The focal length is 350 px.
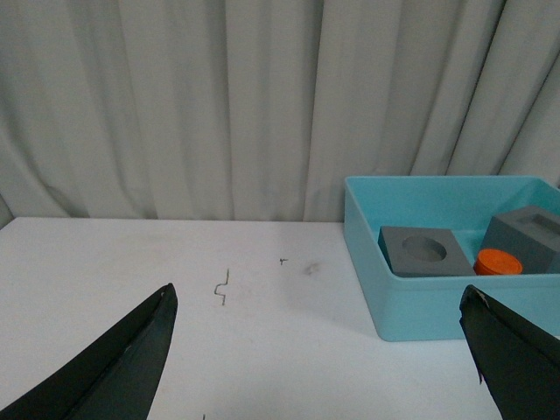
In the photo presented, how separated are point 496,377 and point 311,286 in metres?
0.390

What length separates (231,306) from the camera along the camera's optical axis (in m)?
0.437

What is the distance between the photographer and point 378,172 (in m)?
0.552

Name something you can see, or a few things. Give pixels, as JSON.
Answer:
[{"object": "blue box", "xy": [420, 302]}]

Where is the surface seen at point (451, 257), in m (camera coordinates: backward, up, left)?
(-0.398, -0.049, -0.197)

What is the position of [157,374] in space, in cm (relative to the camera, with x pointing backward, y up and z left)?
(-8.9, -4.1, 3.1)

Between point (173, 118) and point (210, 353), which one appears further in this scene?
point (173, 118)

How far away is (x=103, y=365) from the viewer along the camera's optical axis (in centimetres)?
6.8

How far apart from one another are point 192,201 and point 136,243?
0.111 m

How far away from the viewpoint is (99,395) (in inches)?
2.56

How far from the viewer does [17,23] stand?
1.392 ft

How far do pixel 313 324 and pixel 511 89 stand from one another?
0.412 m

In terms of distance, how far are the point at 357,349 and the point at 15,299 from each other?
1.411 ft

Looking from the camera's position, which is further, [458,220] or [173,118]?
[458,220]

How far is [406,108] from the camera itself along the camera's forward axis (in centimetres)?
49.6

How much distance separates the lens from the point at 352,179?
0.527 m

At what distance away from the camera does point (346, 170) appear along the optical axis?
53.8 cm
